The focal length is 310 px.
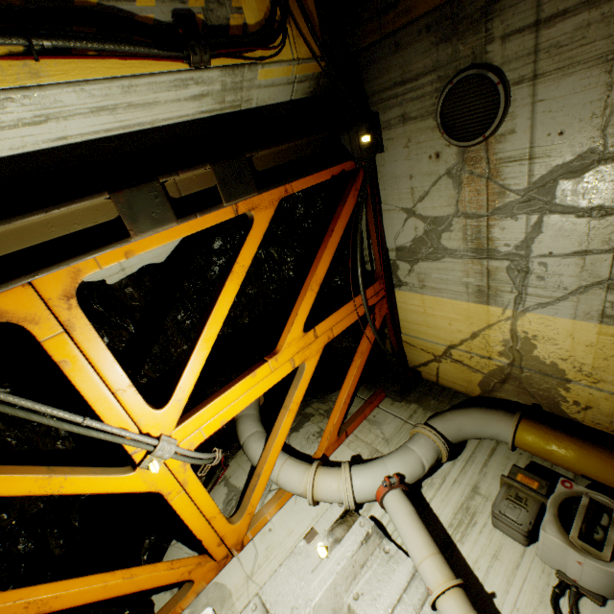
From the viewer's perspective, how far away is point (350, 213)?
488 centimetres

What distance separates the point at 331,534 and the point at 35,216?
4892mm

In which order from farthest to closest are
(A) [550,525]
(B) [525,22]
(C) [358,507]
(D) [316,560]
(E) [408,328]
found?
(E) [408,328]
(C) [358,507]
(D) [316,560]
(A) [550,525]
(B) [525,22]

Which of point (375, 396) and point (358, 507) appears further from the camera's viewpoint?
point (375, 396)

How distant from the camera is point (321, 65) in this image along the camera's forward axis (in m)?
4.05

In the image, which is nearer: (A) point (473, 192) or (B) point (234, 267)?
(B) point (234, 267)

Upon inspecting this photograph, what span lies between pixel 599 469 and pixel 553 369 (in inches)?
51.4

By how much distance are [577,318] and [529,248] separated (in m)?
1.10

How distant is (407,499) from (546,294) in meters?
3.34

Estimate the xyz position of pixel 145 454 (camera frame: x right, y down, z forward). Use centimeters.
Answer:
(-183, 167, 347)

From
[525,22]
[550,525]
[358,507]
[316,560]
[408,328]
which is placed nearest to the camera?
[525,22]

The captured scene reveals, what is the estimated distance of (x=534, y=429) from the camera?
14.5 ft

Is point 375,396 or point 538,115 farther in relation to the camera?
point 375,396

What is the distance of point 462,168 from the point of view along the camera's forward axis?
4.09 meters

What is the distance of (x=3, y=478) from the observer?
2.70 meters

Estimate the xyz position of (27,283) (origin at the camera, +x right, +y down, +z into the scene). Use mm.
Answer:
(-2341, -197, 2570)

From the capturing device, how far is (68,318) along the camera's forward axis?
9.17ft

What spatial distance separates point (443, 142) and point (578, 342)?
3.24 meters

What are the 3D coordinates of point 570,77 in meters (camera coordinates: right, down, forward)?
(2.58, -2.25, 3.00)

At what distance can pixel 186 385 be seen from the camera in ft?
11.9

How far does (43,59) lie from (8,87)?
346 mm

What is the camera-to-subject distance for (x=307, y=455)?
5.85 metres

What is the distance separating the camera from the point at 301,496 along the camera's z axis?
15.3 feet
